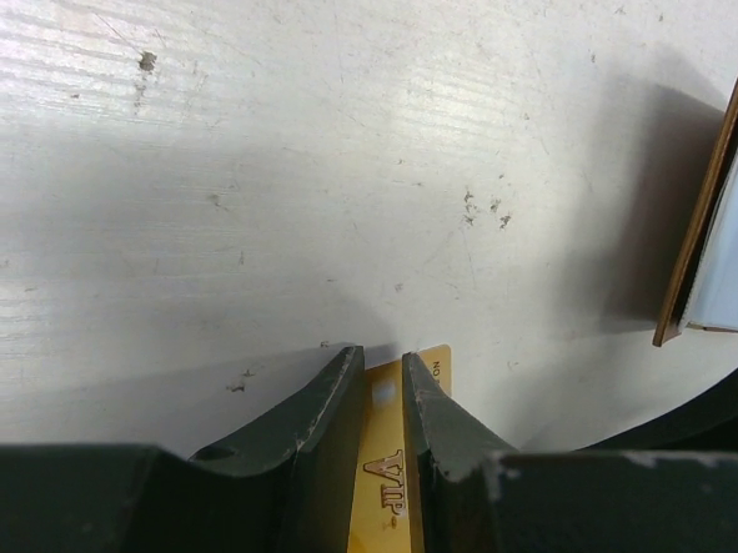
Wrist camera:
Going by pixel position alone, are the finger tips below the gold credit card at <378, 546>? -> no
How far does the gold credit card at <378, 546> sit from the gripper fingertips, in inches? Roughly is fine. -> 3 inches
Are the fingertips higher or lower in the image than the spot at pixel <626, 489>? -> higher
